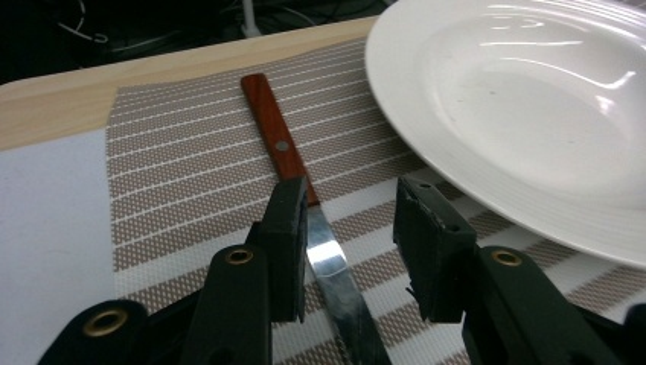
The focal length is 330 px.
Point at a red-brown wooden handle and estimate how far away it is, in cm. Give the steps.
Pixel: (261, 99)
Endpoints: (266, 147), (289, 136)
Size in the image = √((289 − 266)² + (147 − 136)²) = 25 px
Physical size ≈ 1.3 cm
Distance from the camera = focal length × physical size ÷ size in the image = 330 × 1.3 ÷ 25 = 17.2 cm
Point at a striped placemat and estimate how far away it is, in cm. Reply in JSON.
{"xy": [191, 174], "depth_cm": 16.4}
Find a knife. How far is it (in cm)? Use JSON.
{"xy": [348, 312], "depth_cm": 12.7}
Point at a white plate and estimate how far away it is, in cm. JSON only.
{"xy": [508, 78], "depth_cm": 20.6}
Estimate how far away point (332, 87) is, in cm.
20.6
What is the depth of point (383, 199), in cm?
15.9
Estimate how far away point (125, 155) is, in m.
0.169
